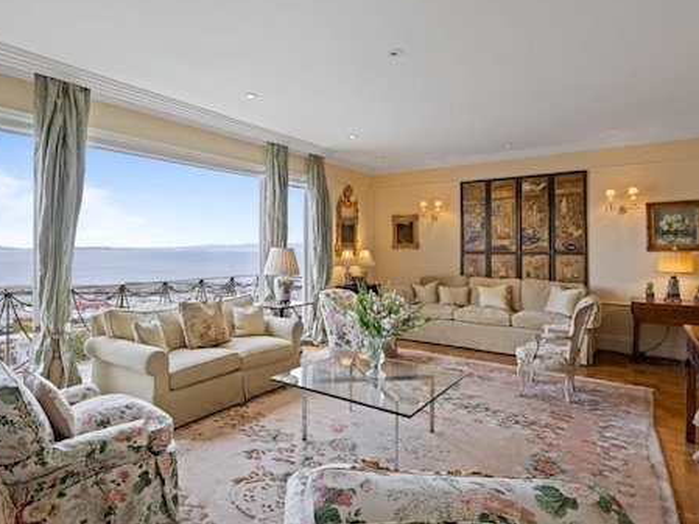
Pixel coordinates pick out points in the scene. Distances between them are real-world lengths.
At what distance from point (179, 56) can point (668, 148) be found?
5713 millimetres

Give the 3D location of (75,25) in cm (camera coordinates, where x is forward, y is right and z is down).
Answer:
(266, -172, -148)

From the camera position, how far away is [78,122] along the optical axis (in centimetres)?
347

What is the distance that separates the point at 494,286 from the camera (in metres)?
6.62

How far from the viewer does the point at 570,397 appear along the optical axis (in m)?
4.29

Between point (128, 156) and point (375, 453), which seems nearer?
point (375, 453)

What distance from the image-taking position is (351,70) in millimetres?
3542

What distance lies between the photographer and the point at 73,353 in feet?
11.2

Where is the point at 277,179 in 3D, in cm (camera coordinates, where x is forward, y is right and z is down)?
(566, -92, -104)

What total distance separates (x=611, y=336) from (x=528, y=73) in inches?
156

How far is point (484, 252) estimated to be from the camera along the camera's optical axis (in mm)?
6994

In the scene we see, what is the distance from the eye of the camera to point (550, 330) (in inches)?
200

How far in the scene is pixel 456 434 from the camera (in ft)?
11.3

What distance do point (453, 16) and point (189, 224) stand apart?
349 cm

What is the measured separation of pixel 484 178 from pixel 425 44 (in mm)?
4133

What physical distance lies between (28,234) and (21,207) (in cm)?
22

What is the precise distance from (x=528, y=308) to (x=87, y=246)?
5.43 metres

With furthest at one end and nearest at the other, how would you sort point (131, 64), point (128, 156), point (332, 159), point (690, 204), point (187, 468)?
point (332, 159)
point (690, 204)
point (128, 156)
point (131, 64)
point (187, 468)

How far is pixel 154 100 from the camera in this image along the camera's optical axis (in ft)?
13.1

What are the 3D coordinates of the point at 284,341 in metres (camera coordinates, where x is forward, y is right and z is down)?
(4.42, -0.66, 0.78)

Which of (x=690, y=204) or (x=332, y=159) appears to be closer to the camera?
(x=690, y=204)

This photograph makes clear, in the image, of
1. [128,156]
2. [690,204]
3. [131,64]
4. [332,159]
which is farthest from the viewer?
[332,159]

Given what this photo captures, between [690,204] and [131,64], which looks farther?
[690,204]
